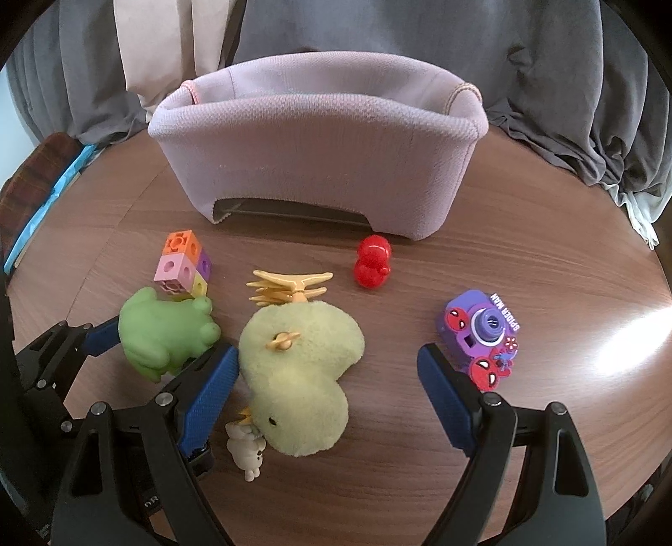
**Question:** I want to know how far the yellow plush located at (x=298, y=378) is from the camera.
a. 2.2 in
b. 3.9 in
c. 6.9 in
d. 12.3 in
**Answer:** b

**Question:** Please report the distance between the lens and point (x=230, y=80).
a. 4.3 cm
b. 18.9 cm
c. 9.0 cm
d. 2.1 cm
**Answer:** b

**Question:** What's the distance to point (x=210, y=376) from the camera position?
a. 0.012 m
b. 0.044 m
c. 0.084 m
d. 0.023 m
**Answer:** c

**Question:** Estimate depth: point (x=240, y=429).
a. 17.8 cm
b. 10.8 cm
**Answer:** b

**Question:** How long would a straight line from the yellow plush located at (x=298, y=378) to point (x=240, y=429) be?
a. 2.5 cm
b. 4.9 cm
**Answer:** b

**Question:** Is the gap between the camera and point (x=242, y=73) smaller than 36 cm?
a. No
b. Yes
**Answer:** b

